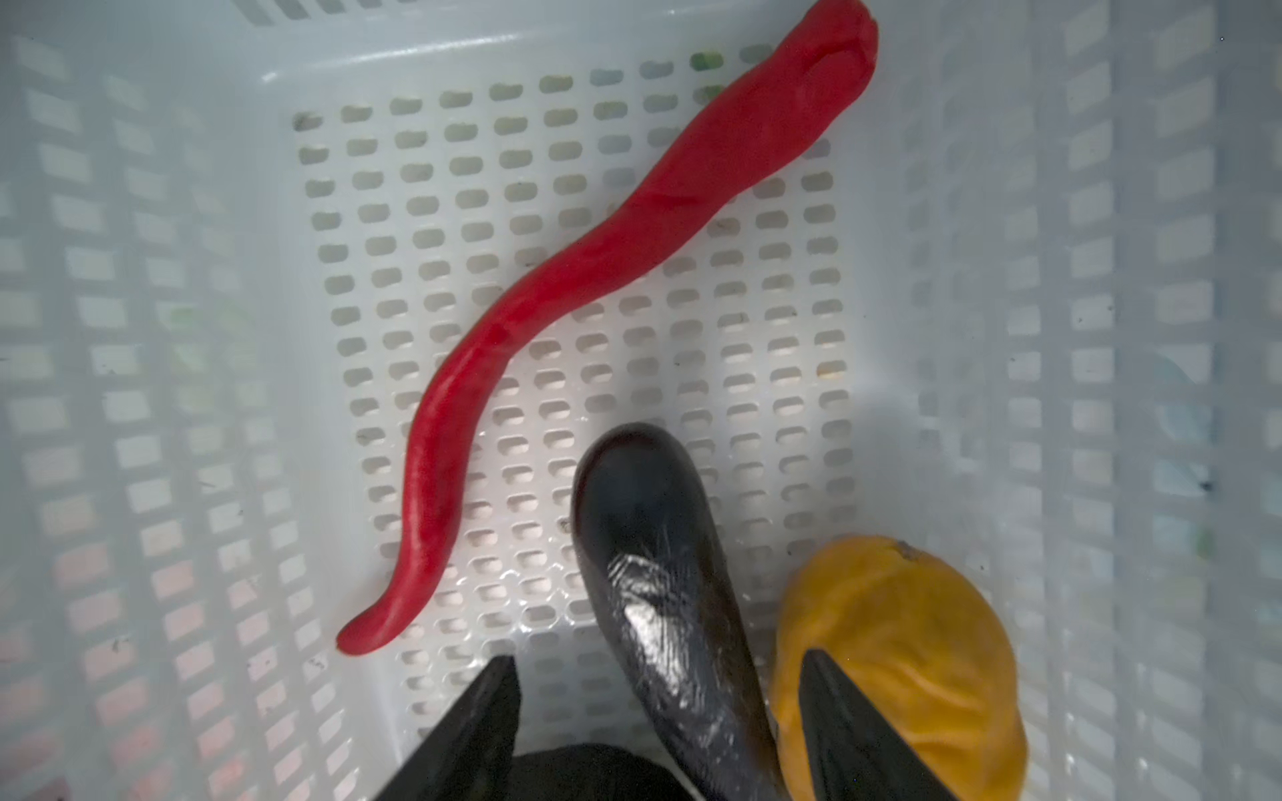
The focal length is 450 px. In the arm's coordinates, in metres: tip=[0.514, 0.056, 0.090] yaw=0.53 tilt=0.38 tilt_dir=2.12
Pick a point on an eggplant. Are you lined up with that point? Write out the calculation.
Eggplant: at (645, 528)
Going straight down, the gripper lands at: (648, 628)
Error right in the picture ≈ -0.001 m
Error up in the picture ≈ 0.022 m
Picture right, in the arm's axes = (cos(yaw), sin(yaw)) = (cos(0.53), sin(0.53)) = (0.863, 0.506)
Picture up, in the arm's axes = (-sin(yaw), cos(yaw)) = (-0.506, 0.863)
Move = error right × picture right + error up × picture up = -0.001 × (0.863, 0.506) + 0.022 × (-0.506, 0.863) = (-0.012, 0.018) m
New position = tip + move = (0.514, 0.056) + (-0.012, 0.018) = (0.502, 0.074) m
Length of the move = √((-0.012)² + 0.018²) = 0.022 m
Lined up (within 0.02 m)? 0.022 ≥ 0.02, so no
